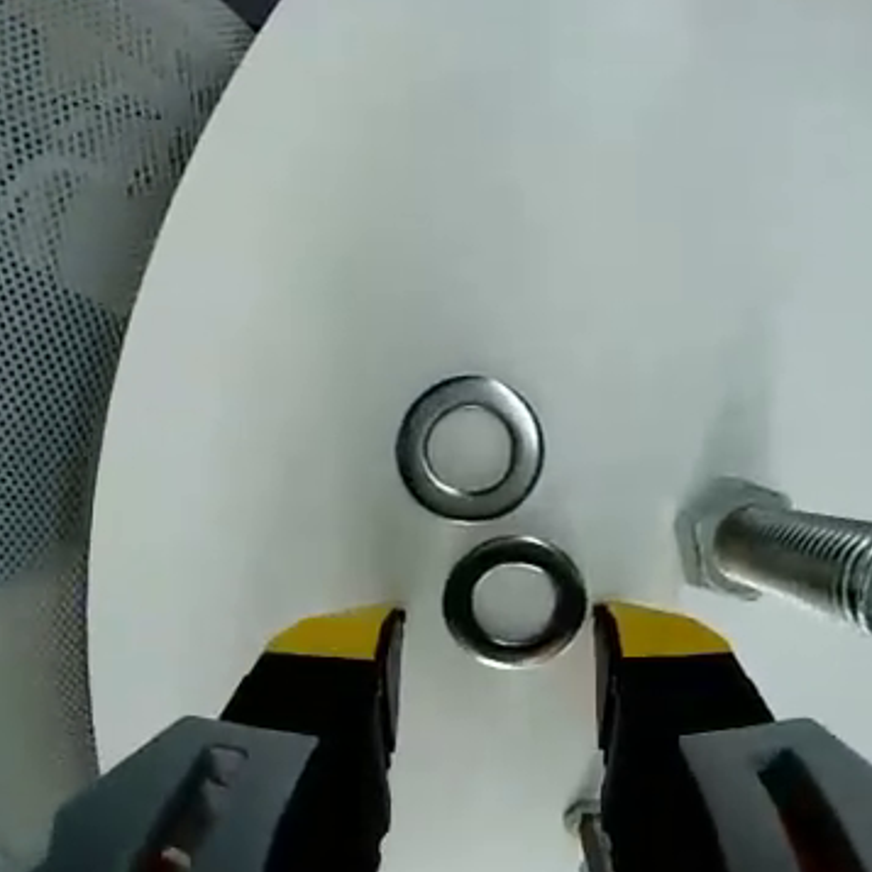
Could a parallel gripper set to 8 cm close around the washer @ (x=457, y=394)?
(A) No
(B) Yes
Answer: (B)
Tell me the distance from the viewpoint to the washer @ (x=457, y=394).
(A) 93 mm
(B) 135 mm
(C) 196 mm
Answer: (B)
